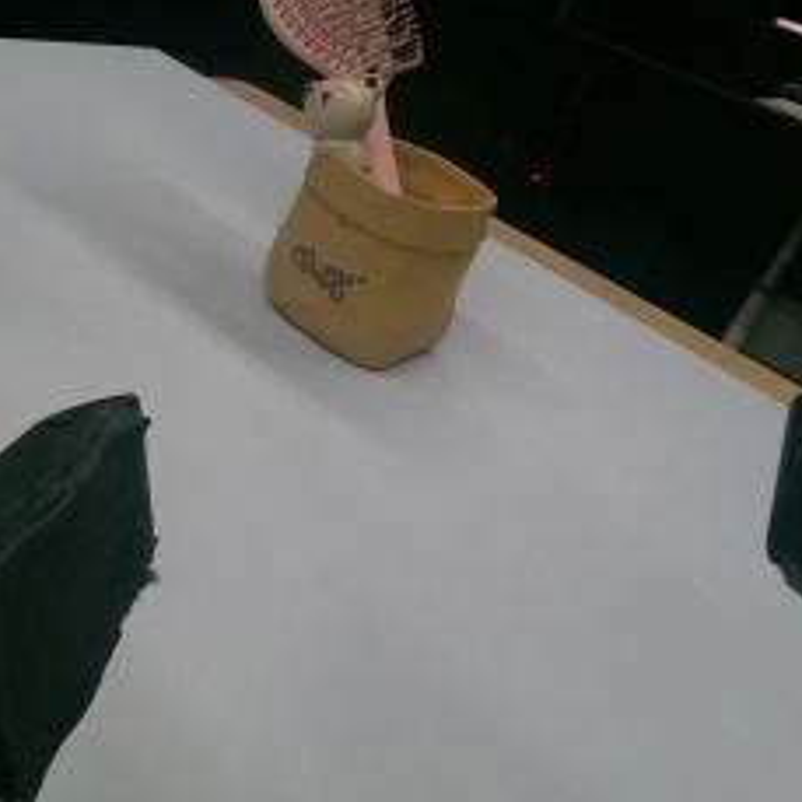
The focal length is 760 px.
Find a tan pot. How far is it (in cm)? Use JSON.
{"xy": [369, 257], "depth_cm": 29.8}
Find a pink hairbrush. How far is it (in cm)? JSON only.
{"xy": [334, 5], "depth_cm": 31.8}
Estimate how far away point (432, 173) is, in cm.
34.2
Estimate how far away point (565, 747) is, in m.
0.199
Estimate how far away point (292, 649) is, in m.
0.199
